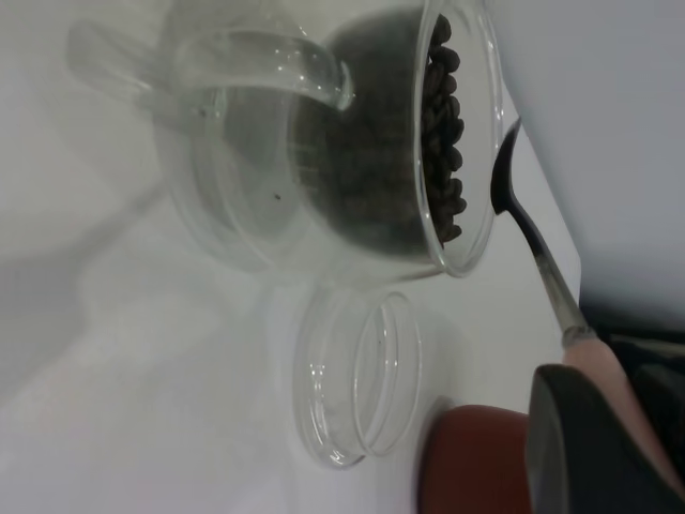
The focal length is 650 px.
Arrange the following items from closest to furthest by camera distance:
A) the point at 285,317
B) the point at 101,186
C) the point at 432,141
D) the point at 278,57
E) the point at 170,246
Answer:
the point at 278,57, the point at 101,186, the point at 170,246, the point at 432,141, the point at 285,317

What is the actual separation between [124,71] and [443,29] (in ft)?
0.311

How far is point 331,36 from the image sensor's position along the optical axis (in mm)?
207

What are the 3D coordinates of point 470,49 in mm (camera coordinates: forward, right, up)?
(228, 42, 74)

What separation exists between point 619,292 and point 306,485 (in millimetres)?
988

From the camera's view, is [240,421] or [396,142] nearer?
[396,142]

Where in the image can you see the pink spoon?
(598, 360)

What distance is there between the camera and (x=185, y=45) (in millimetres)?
208

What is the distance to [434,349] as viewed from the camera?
42.0 centimetres

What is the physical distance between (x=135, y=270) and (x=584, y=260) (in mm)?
929

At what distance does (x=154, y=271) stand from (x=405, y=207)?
7.9 cm

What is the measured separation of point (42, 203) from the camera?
0.540 feet

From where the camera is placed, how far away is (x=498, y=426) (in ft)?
1.295

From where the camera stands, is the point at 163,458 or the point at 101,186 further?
the point at 163,458

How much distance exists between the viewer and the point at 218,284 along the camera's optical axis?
8.90 inches

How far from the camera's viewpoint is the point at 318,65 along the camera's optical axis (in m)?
0.160

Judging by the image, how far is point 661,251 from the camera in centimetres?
94.5

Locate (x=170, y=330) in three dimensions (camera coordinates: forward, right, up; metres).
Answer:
(0.206, -0.056, -0.021)
